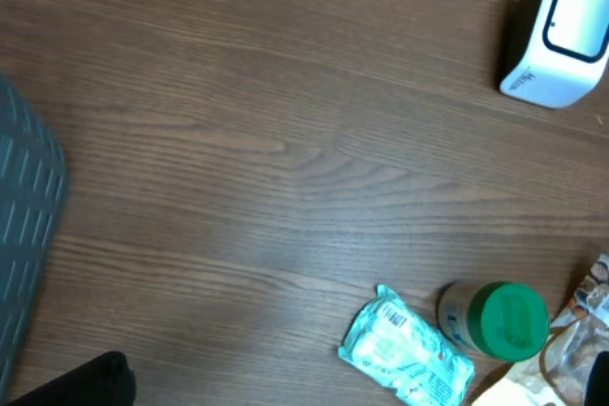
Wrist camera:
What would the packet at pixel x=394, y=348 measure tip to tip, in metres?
0.121
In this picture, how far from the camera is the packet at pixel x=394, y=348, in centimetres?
39.0
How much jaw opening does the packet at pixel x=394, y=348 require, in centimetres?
6.9
